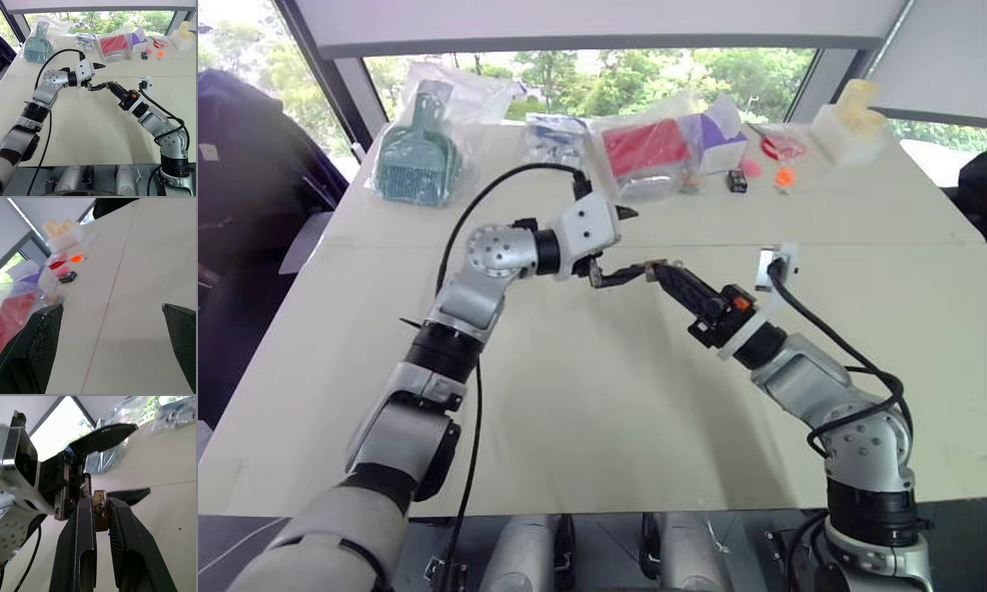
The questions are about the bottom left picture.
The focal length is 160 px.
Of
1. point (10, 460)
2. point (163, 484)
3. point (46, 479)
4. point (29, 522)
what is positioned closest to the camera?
point (10, 460)

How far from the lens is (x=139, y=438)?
0.505 metres

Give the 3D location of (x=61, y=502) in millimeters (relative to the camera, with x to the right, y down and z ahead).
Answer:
(-32, 7, 141)

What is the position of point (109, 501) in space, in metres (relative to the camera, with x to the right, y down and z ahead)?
(0.007, 0.004, 0.097)

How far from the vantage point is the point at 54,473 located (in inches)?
5.74

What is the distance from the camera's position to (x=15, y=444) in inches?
4.37

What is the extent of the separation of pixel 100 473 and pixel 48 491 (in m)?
0.413

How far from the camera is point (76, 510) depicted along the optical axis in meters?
0.080

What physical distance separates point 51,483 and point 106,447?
6.7 cm

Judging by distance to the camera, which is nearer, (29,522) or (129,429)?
(129,429)

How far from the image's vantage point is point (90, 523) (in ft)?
0.228

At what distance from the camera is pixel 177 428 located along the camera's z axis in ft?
1.336

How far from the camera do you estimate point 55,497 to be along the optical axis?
15.7 cm

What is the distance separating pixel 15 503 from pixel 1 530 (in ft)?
0.135

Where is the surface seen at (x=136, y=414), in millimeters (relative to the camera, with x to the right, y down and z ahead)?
(122, -255, 526)

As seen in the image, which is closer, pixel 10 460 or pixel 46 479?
pixel 10 460

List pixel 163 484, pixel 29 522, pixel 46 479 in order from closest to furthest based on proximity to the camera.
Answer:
pixel 46 479 → pixel 29 522 → pixel 163 484

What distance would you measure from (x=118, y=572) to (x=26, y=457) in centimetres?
11.2

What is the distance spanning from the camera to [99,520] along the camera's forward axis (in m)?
0.094

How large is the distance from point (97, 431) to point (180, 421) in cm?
33.4

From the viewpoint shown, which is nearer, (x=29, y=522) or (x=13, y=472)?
(x=13, y=472)

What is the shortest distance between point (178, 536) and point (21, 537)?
19.8cm

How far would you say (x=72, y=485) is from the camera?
0.159 meters
